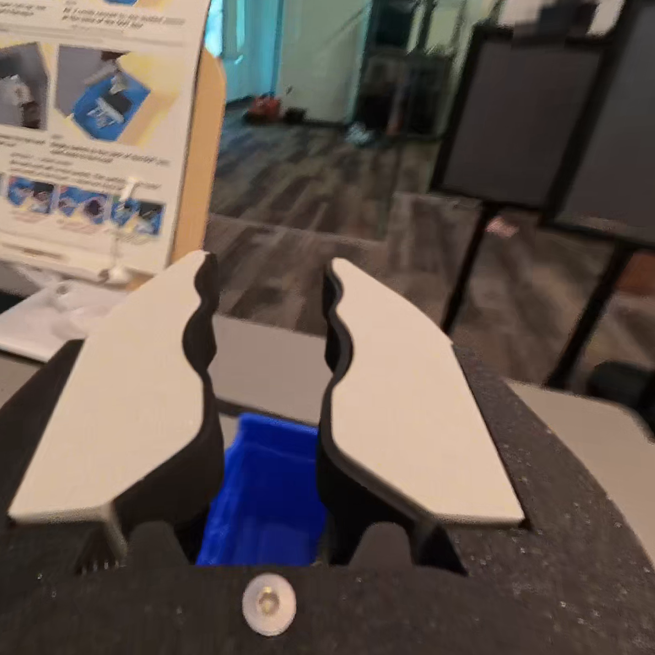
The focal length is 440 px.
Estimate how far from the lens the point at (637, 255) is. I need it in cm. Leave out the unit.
260.8
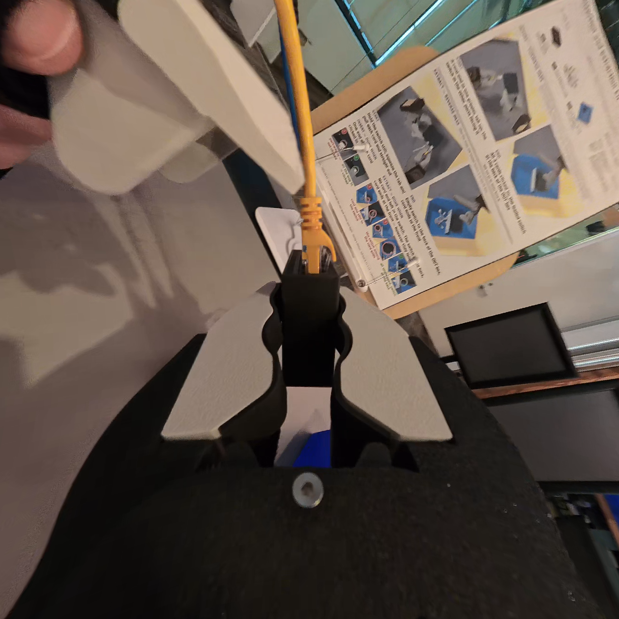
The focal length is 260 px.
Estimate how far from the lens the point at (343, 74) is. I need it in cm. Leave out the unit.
414.2
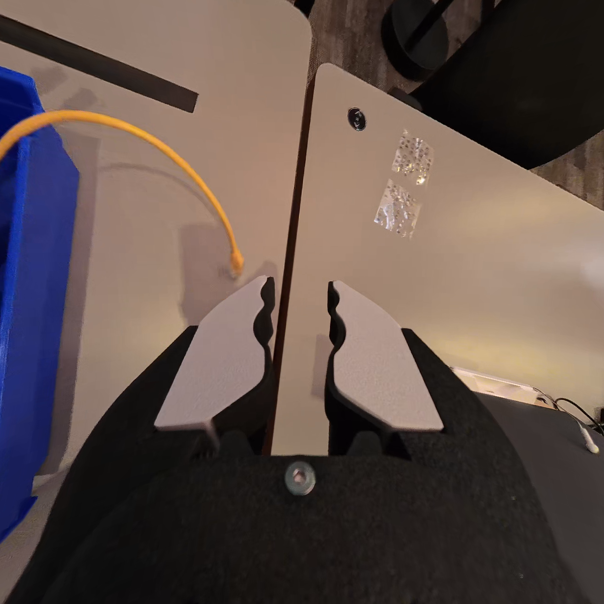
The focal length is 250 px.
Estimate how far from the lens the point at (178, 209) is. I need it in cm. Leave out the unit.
27.0
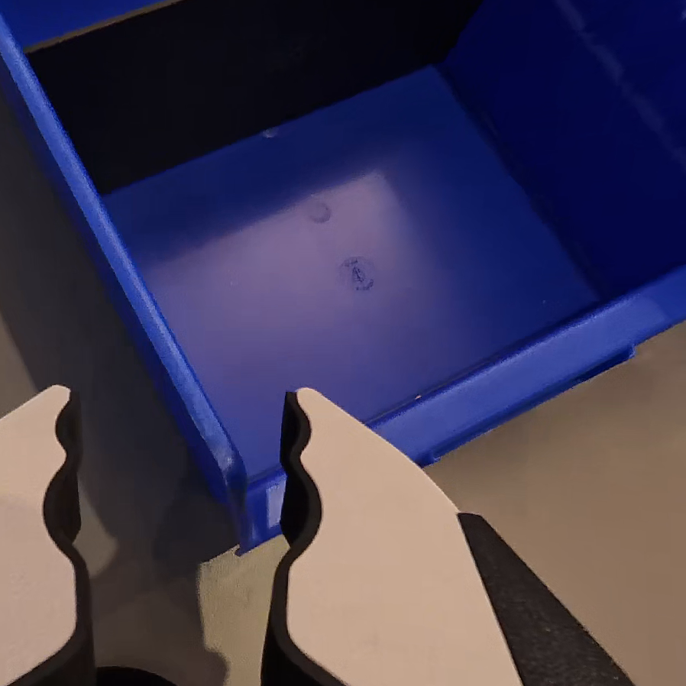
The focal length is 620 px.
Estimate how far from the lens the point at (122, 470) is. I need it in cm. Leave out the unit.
20.4
